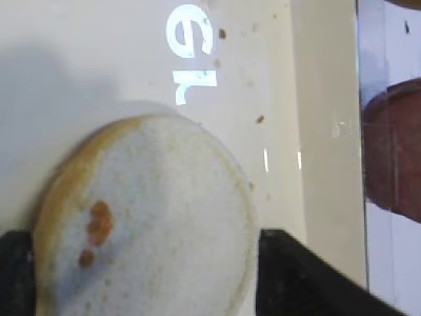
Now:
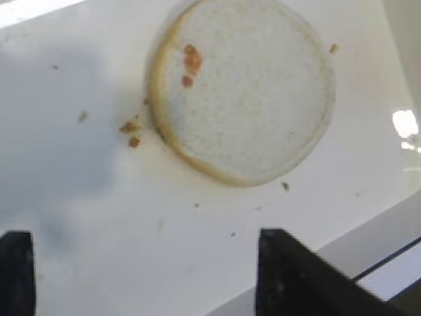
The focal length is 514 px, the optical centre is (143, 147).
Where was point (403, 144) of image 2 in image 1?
hidden
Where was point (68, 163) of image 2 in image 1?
out of view
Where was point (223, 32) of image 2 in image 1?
[146, 179]
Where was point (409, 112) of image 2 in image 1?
hidden
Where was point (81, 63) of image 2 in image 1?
out of view
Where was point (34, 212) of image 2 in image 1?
out of view
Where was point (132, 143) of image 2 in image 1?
out of view
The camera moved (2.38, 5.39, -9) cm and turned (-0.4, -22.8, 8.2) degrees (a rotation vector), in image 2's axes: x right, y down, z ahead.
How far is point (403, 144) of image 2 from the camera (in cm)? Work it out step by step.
Match in image 1: hidden, so can't triangulate
Depth by eye ≈ 28.4 cm
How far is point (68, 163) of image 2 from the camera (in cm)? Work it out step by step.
Match in image 1: out of view, so can't triangulate
Depth by eye ≈ 21.7 cm
